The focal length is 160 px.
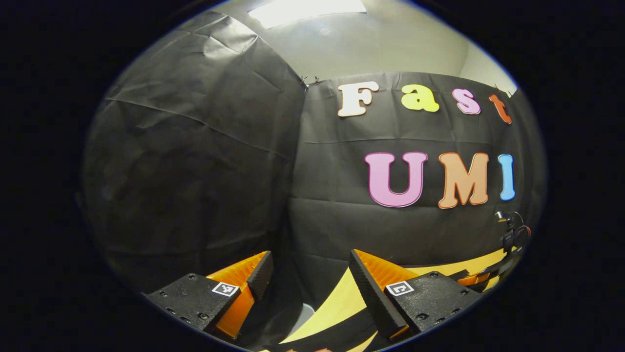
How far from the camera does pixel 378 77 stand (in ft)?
2.461

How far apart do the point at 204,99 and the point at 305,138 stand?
683mm

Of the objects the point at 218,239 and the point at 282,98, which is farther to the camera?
the point at 282,98

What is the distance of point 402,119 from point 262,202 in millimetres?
826

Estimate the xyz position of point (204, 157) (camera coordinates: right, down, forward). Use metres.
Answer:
(-0.285, -0.060, 0.334)

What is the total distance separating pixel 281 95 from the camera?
0.712 m

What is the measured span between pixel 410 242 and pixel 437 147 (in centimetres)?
53.8

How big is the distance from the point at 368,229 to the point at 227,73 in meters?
0.945

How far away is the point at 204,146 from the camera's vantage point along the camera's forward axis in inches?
13.15

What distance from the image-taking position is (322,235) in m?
0.771

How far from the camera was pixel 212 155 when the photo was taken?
362 millimetres

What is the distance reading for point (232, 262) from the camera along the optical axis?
0.384 metres

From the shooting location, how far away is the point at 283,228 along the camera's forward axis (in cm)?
79.7

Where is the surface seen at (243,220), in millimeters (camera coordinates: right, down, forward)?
(-232, 166, 471)

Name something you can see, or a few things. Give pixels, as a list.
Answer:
- garment [331,335]

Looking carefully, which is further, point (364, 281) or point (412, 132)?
point (412, 132)

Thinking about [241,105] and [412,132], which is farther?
[412,132]

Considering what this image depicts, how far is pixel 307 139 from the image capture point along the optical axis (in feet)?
3.023
